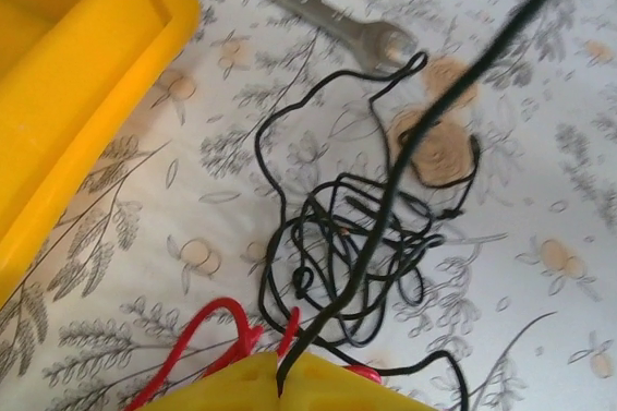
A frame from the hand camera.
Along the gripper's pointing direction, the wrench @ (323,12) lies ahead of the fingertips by 0.142 metres.
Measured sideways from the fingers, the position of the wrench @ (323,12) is 0.021 metres to the right.
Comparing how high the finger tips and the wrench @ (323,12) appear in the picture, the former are lower.
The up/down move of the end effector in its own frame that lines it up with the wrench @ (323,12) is 0.073 metres up.
